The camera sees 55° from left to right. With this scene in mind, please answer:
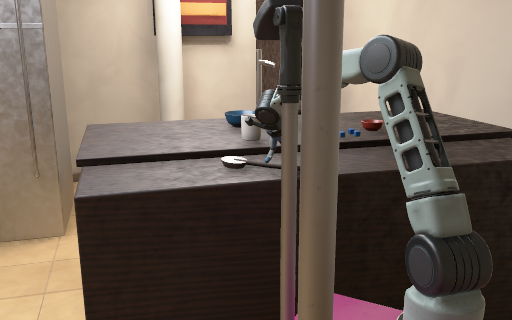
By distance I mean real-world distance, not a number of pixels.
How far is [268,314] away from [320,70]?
1.276m

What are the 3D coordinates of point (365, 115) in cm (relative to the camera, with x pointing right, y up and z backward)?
(57.5, 23.4, -257.2)

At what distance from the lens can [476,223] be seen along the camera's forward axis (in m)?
1.753

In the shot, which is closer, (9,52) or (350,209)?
(350,209)

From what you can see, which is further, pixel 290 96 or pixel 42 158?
pixel 42 158

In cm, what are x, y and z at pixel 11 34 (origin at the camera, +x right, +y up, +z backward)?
(-146.6, 75.2, -293.8)

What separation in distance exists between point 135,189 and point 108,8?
11.163 feet

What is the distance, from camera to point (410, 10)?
3.007 m

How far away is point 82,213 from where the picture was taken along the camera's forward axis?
4.484 ft

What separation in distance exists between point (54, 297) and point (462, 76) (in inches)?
95.16

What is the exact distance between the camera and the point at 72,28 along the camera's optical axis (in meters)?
4.305

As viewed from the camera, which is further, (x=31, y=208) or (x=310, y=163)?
(x=31, y=208)

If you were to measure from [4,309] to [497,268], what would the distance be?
223.3 centimetres

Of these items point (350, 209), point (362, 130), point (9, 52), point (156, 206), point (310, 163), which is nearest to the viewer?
point (310, 163)

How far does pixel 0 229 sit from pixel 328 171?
3.216 metres

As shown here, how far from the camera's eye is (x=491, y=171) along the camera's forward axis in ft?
5.638

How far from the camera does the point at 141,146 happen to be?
1842mm

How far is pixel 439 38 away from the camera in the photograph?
2757 mm

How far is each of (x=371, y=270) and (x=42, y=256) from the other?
2157 mm

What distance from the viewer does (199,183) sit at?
1468mm

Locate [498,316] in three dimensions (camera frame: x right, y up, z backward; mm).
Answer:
(933, -602, -1886)

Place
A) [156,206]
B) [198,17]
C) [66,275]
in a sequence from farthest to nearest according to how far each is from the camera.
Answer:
[198,17] > [66,275] > [156,206]

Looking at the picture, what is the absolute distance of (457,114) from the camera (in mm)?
2654
